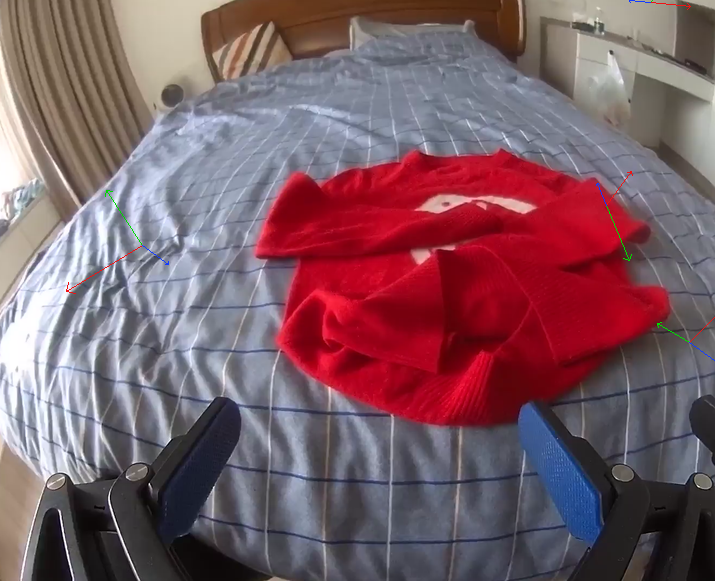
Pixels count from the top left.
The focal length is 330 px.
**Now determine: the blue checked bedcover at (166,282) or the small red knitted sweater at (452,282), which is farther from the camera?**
the blue checked bedcover

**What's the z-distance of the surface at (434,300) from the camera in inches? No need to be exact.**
10 inches

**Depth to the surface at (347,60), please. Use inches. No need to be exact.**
47 inches

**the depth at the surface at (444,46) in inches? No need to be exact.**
46 inches

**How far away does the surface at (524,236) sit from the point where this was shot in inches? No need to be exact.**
12 inches

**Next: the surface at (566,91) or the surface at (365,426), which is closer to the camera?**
the surface at (365,426)

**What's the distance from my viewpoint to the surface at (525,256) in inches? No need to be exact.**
11 inches

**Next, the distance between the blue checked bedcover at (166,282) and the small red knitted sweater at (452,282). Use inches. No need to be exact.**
13 inches

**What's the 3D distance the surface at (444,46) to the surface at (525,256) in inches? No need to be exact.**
55 inches

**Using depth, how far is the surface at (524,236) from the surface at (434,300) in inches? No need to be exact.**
5 inches

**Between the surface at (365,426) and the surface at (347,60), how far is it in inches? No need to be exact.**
58 inches

